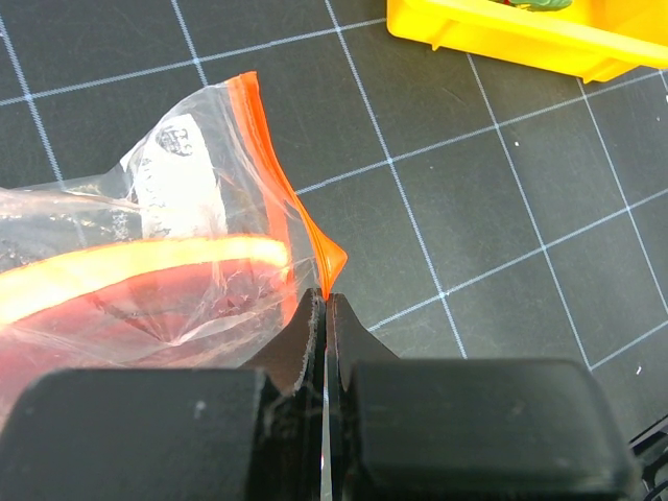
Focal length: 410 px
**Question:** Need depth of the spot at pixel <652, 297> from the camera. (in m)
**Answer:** 0.364

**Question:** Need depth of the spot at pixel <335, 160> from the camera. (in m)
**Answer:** 0.296

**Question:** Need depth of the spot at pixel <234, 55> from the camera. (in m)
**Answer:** 0.284

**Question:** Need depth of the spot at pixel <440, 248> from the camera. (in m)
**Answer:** 0.311

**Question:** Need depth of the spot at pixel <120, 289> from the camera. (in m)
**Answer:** 0.224

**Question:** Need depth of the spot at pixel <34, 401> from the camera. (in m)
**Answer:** 0.032

